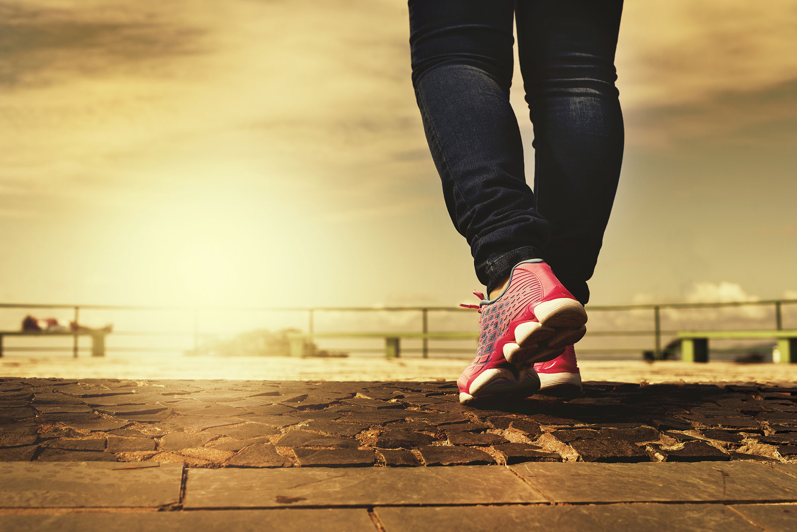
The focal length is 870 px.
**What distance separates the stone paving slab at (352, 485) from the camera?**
89 centimetres.

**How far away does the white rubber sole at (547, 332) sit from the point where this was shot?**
117 centimetres.

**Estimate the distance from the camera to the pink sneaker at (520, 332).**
118 centimetres.

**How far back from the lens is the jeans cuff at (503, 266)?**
126 centimetres.

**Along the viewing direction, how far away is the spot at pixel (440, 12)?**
137 centimetres.

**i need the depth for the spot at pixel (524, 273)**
123 centimetres.

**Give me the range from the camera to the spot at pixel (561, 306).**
114 centimetres.

